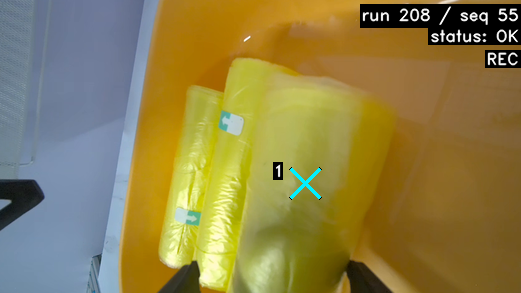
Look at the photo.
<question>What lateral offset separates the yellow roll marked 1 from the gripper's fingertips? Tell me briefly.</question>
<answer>For the yellow roll marked 1: 1.3 centimeters right.</answer>
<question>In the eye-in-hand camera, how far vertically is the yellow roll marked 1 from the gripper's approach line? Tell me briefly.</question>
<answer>Looks like 4.3 centimeters up.</answer>
